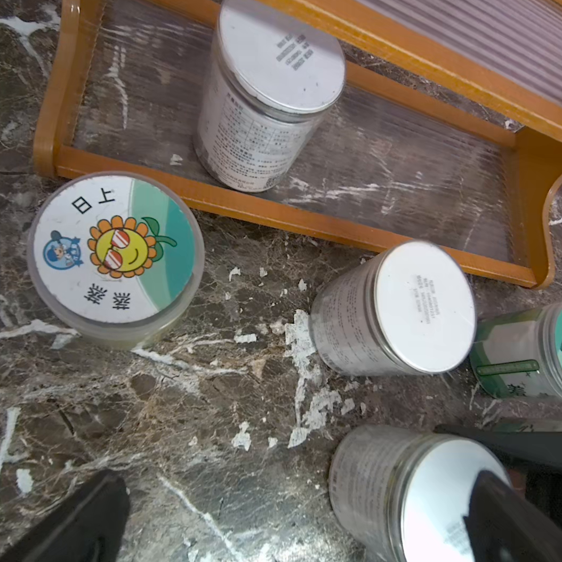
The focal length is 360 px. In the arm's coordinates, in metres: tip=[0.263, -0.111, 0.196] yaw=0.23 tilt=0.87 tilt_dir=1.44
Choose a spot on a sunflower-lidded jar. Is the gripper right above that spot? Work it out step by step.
Sunflower-lidded jar: pixel (115, 238)
Going straight down, the gripper lands at: (195, 441)
Error right in the picture: about -0.060 m
Error up in the picture: about 0.097 m
Picture right, in the arm's axes = (cos(yaw), sin(yaw)) = (cos(0.23), sin(0.23)) = (0.974, 0.228)
Picture up, in the arm's axes = (-sin(yaw), cos(yaw)) = (-0.228, 0.974)
Move = error right * picture right + error up * picture up = -0.060 * (0.974, 0.228) + 0.097 * (-0.228, 0.974) = (-0.081, 0.081) m
New position = tip + move = (0.263, -0.111) + (-0.081, 0.081) = (0.182, -0.030) m
Length of the move = sqrt((-0.081)^2 + 0.081^2) = 0.115 m
Lined up (within 0.02 m)? 0.115 >= 0.02, so no
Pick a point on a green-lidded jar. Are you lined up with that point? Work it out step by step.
Green-lidded jar: pixel (542, 351)
Going straight down, the gripper lands at: (195, 441)
Error right in the picture: about 0.273 m
Error up in the picture: about 0.064 m
Picture right, in the arm's axes = (cos(yaw), sin(yaw)) = (cos(0.23), sin(0.23)) = (0.974, 0.228)
Picture up, in the arm's axes = (-sin(yaw), cos(yaw)) = (-0.228, 0.974)
Move = error right * picture right + error up * picture up = 0.273 * (0.974, 0.228) + 0.064 * (-0.228, 0.974) = (0.251, 0.125) m
New position = tip + move = (0.263, -0.111) + (0.251, 0.125) = (0.514, 0.014) m
Length of the move = sqrt(0.251^2 + 0.125^2) = 0.280 m
Lined up (within 0.02 m)? 0.280 >= 0.02, so no
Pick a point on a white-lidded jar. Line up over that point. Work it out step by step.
White-lidded jar: pixel (275, 76)
Going straight down, the gripper lands at: (195, 441)
Error right in the picture: about 0.011 m
Error up in the picture: about 0.191 m
Picture right, in the arm's axes = (cos(yaw), sin(yaw)) = (cos(0.23), sin(0.23)) = (0.974, 0.228)
Picture up, in the arm's axes = (-sin(yaw), cos(yaw)) = (-0.228, 0.974)
Move = error right * picture right + error up * picture up = 0.011 * (0.974, 0.228) + 0.191 * (-0.228, 0.974) = (-0.033, 0.189) m
New position = tip + move = (0.263, -0.111) + (-0.033, 0.189) = (0.230, 0.078) m
Length of the move = sqrt((-0.033)^2 + 0.189^2) = 0.192 m
Lined up to begin with (within 0.02 m)? 0.192 >= 0.02, so no
